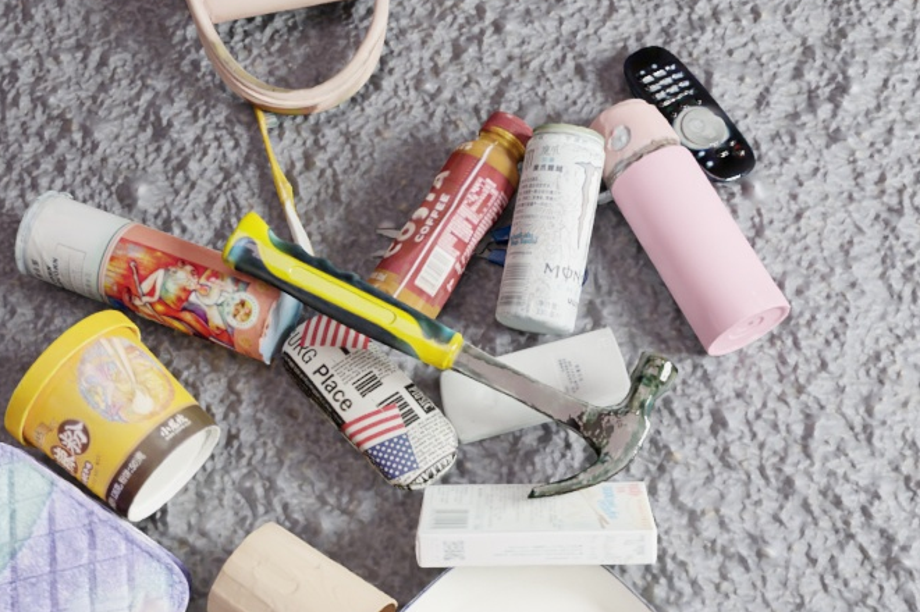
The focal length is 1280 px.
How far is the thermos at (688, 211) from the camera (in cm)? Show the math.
Opposite edges: (609, 106), (754, 341)
Actual size across the line of sight ≈ 20.4 cm
Size in the image = sqrt((754 - 609)^2 + (341 - 106)^2) = 276 px
Distance from the camera = focal length * actual size / size in the image = 1280 * 20.4 / 276 = 94.6 cm
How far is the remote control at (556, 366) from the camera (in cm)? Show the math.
Opposite edges: (443, 409), (626, 360)
Actual size across the line of sight ≈ 13.9 cm
Size in the image = sqrt((626 - 443)^2 + (409 - 360)^2) = 189 px
Distance from the camera = focal length * actual size / size in the image = 1280 * 13.9 / 189 = 94.1 cm
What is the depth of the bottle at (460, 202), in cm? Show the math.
Opposite edges: (514, 116), (400, 301)
Actual size across the line of sight ≈ 16.3 cm
Size in the image = sqrt((514 - 400)^2 + (301 - 116)^2) = 217 px
Distance from the camera = focal length * actual size / size in the image = 1280 * 16.3 / 217 = 96.1 cm
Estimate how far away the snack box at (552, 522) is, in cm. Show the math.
Opposite edges: (417, 526), (655, 522)
Actual size across the line of sight ≈ 16.2 cm
Size in the image = sqrt((655 - 417)^2 + (526 - 522)^2) = 238 px
Distance from the camera = focal length * actual size / size in the image = 1280 * 16.2 / 238 = 87.1 cm
